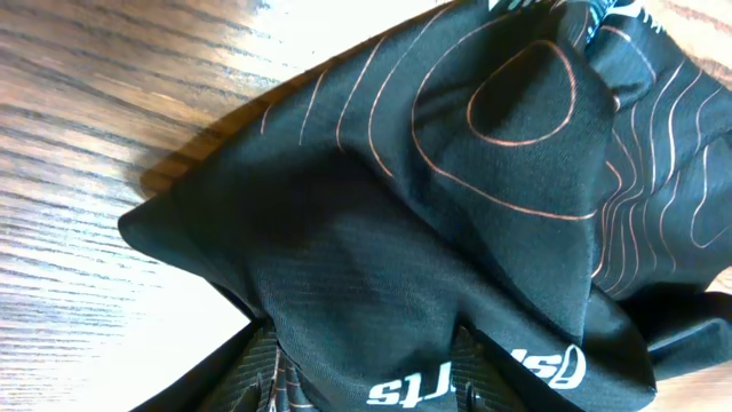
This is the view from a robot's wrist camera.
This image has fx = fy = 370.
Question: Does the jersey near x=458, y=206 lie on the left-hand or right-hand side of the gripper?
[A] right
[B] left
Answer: A

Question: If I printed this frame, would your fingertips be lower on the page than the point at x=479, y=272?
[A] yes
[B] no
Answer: A

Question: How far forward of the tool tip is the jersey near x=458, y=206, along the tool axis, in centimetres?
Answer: 1.6 centimetres.

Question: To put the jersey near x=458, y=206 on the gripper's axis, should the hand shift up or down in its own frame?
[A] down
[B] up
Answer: B

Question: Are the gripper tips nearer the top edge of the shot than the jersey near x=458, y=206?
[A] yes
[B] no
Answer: B

